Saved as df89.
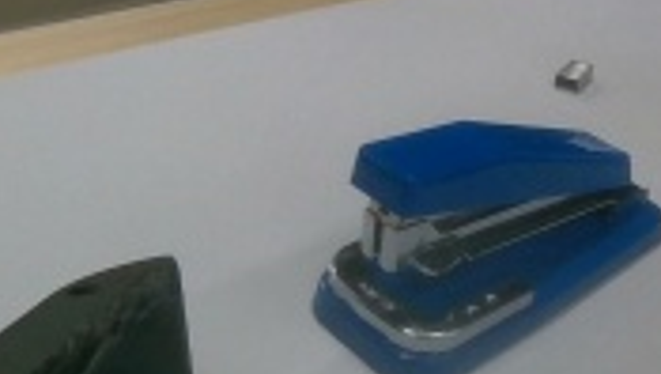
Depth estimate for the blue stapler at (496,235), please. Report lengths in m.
Around 0.254 m
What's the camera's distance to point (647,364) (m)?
Around 0.241 m
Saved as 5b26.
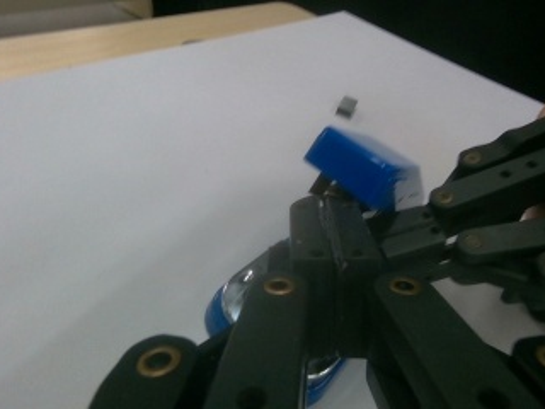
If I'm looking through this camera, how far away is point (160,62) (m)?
Around 0.305 m
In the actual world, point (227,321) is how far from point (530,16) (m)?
Around 0.772 m
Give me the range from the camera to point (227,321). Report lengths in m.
Around 0.139 m
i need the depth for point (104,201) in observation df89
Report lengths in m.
Around 0.319 m
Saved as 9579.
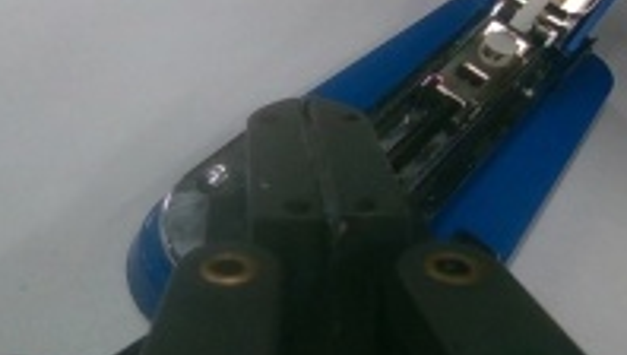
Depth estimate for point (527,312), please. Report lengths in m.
Around 0.068 m
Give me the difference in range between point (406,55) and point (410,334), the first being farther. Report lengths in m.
Around 0.103 m
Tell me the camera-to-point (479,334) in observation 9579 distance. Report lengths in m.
Around 0.064 m
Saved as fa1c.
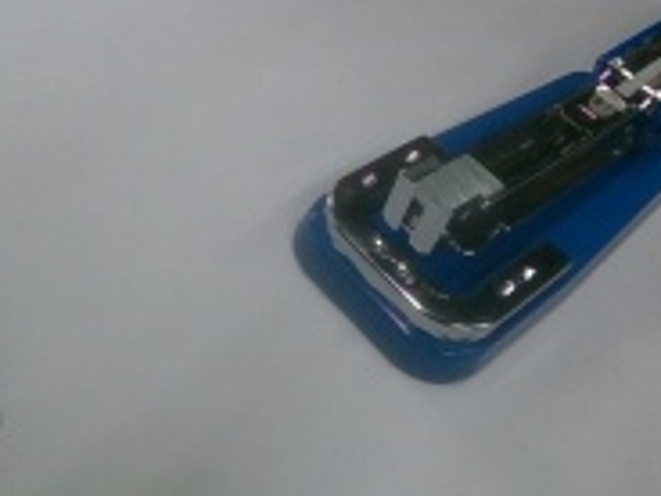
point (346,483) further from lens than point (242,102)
No
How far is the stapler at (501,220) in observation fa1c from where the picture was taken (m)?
Around 0.188 m
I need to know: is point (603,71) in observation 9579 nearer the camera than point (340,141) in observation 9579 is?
No
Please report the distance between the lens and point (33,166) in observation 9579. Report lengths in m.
Around 0.141 m
